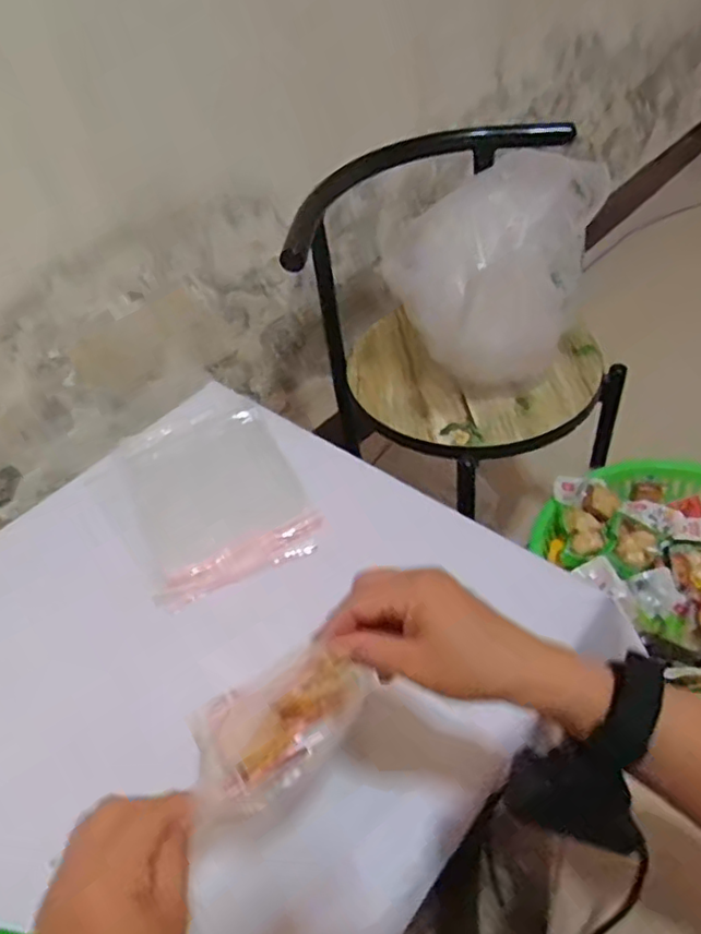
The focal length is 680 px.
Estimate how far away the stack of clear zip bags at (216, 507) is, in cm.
77.5
